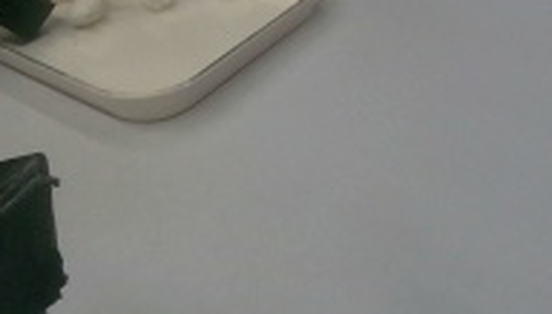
Looking at this photo, what's the depth of the matte table @ (490, 59)? [cm] Round it. Reply in plain English. The camera sees the matte table @ (490, 59) at a depth of 30 cm.
Given 40 cm, is the point at (380, 151) nearer the camera than that? Reply YES or NO. YES.
Please give distance of the point at (380, 151) from the matte table @ (490, 59). [cm] Round it. Reply in plain English. The distance separating the point at (380, 151) and the matte table @ (490, 59) is roughly 9 cm.
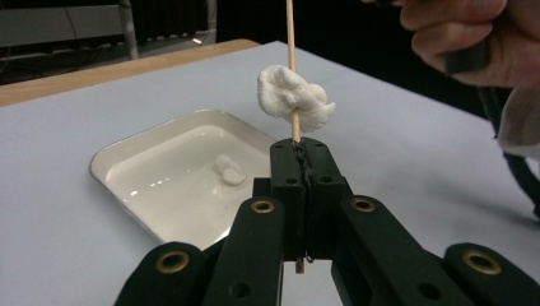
Looking at this photo, what's the depth of the point at (156, 154)? [cm] Round it. Reply in plain English. The camera sees the point at (156, 154) at a depth of 27 cm.
Given 70 cm, is the point at (433, 191) nearer the camera than that? Reply YES or NO. YES.
Please give distance of the point at (233, 117) from the point at (316, 217). [cm] Round it. Reply in plain English. The distance separating the point at (233, 117) and the point at (316, 217) is roughly 24 cm.
